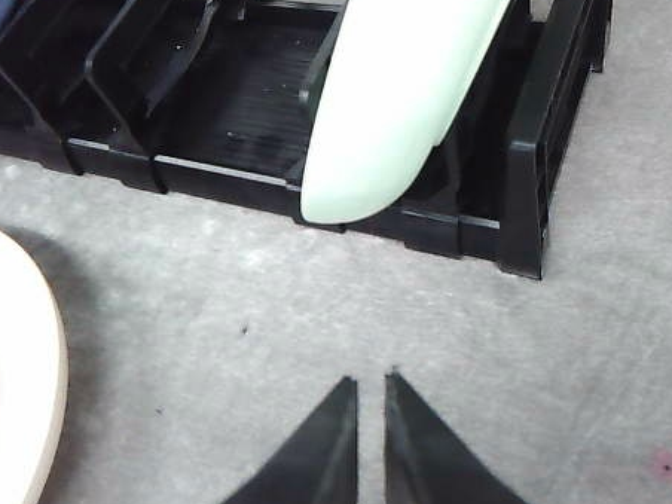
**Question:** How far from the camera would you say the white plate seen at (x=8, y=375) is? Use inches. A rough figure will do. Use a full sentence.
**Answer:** In camera coordinates, the white plate seen at (x=8, y=375) has a depth of 11 inches.

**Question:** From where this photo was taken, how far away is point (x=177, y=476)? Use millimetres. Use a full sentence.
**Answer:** In camera coordinates, point (x=177, y=476) has a depth of 251 millimetres.

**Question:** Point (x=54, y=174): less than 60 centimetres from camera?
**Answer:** Yes

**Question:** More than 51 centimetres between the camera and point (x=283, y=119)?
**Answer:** No

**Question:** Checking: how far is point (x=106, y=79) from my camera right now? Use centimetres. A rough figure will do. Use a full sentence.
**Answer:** Seen from the camera, point (x=106, y=79) lies at a depth of 27 centimetres.

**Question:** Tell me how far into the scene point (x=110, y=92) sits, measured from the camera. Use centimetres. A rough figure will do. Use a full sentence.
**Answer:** Point (x=110, y=92) sits 27 centimetres from the camera.

